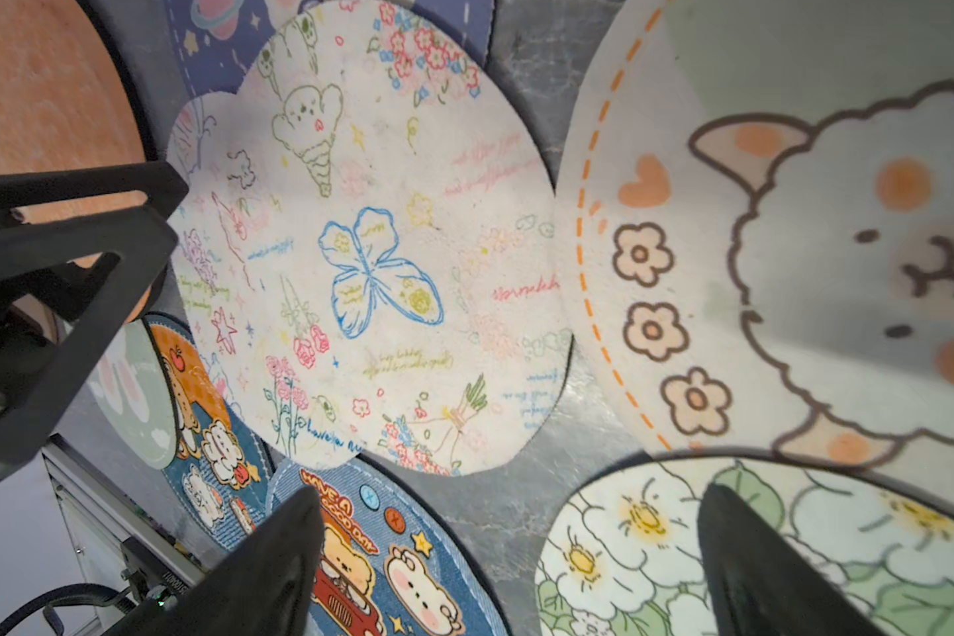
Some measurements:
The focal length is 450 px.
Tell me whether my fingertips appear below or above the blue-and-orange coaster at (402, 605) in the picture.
Above
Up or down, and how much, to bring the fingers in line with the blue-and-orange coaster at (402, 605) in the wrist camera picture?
Down by 17.1 cm
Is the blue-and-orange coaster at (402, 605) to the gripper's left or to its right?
Left
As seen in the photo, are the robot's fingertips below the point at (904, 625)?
No
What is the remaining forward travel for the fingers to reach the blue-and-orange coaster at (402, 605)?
7.5 cm
